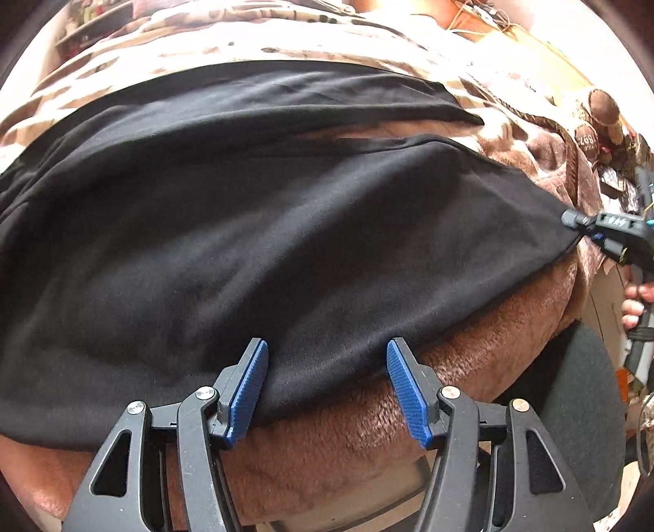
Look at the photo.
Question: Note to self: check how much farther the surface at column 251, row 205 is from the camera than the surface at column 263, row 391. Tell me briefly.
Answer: 0.045m more distance.

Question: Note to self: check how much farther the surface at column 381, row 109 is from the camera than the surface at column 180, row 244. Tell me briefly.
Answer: 0.106m more distance.

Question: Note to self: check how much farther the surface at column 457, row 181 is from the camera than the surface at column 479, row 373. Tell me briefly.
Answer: 0.058m more distance.

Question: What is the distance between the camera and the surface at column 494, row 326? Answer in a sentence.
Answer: I'd say 0.141m.

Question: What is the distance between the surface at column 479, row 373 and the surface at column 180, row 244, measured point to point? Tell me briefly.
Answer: Around 0.198m.

